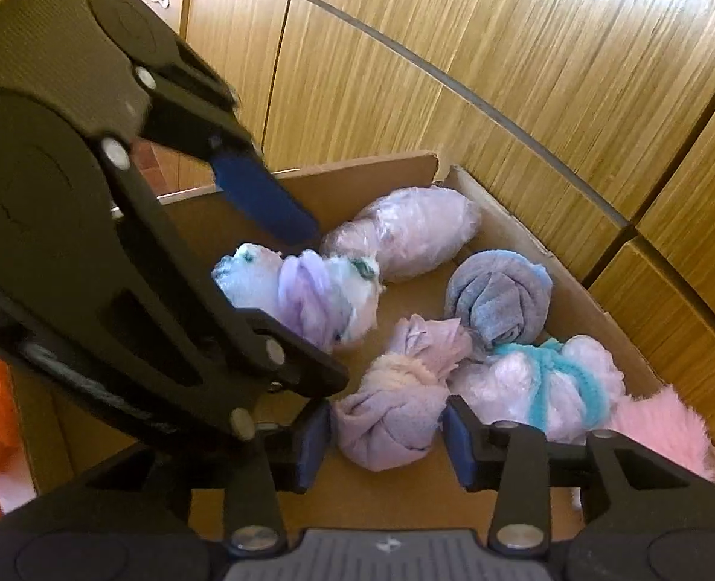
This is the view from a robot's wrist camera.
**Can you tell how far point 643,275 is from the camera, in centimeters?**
Estimated at 16.4 centimeters.

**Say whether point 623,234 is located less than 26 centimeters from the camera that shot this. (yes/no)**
Yes

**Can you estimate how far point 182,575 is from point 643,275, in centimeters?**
Estimated: 19.0 centimeters.

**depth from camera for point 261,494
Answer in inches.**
2.7 inches from the camera.

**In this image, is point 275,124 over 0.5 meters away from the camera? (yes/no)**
No

